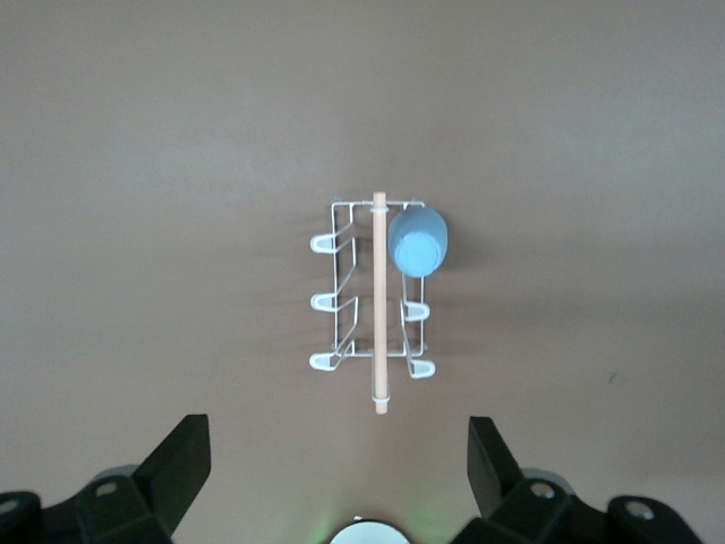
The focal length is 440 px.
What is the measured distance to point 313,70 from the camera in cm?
60.3

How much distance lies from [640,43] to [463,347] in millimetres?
482

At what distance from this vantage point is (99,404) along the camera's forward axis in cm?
70.7

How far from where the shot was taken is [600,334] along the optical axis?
662 millimetres

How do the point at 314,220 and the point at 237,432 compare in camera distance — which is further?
the point at 237,432

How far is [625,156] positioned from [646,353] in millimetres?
296

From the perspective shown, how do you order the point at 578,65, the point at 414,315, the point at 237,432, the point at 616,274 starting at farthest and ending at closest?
the point at 237,432 > the point at 616,274 > the point at 578,65 > the point at 414,315

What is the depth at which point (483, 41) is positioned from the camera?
1.932ft

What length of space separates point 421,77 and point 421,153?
0.332ft

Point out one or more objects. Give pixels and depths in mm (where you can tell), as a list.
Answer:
- cup (419, 240): 480 mm
- holder (339, 286)

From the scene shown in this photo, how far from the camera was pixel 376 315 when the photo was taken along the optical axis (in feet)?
1.584

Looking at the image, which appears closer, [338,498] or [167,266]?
[167,266]

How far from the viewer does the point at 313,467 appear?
718 millimetres

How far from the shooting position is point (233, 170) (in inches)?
24.87

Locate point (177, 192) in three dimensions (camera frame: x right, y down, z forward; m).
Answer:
(-0.276, -0.124, 0.639)

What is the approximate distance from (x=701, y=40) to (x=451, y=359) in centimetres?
55.1

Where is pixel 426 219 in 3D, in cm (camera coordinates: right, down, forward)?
(7.2, -6.9, 52.5)

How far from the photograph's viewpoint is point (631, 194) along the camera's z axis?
621mm
